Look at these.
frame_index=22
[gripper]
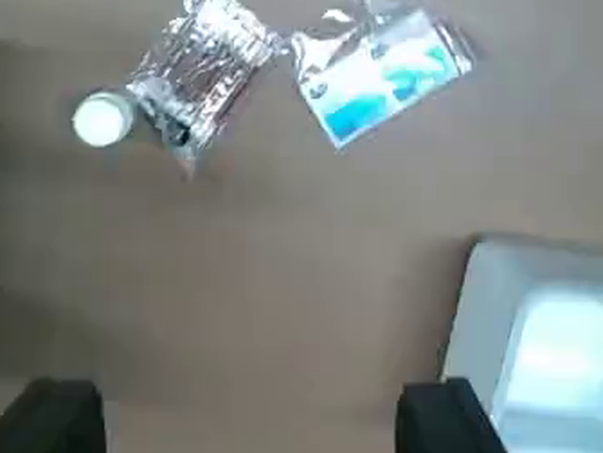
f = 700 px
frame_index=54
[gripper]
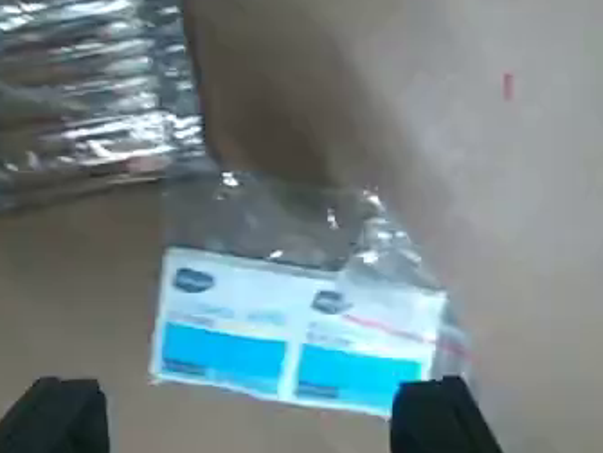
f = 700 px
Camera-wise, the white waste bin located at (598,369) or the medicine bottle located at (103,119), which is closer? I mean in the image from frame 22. The medicine bottle is closer.
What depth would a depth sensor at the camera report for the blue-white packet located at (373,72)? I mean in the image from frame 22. Roughly 48.3 centimeters.
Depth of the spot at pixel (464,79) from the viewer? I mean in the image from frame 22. Looks like 48.8 centimeters.
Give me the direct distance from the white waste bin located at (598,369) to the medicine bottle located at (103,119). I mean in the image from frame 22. Around 41.4 centimeters.
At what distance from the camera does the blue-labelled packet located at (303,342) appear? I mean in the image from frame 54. Roughly 25.4 centimeters from the viewpoint.
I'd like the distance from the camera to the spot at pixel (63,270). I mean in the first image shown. About 51.3 centimeters.
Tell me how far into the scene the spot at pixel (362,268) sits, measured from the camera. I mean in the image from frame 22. Roughly 52.4 centimeters from the viewpoint.
